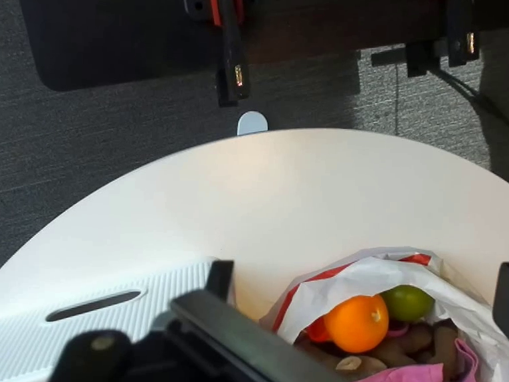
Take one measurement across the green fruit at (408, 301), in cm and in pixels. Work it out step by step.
Actual size ≈ 5.0 cm
Opposite edges: (402, 285), (418, 322)
Size in the image = √((418 - 402)² + (322 - 285)²) = 40 px
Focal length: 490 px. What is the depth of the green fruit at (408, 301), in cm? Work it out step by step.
Distance from the camera = focal length × actual size / size in the image = 490 × 5.0 / 40 = 61.2 cm
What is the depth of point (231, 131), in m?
1.35
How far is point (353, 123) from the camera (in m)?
1.36
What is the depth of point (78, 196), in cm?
132.4
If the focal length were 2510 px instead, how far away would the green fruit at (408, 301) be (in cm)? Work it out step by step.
Distance from the camera = focal length × actual size / size in the image = 2510 × 5.0 / 40 = 313.8 cm
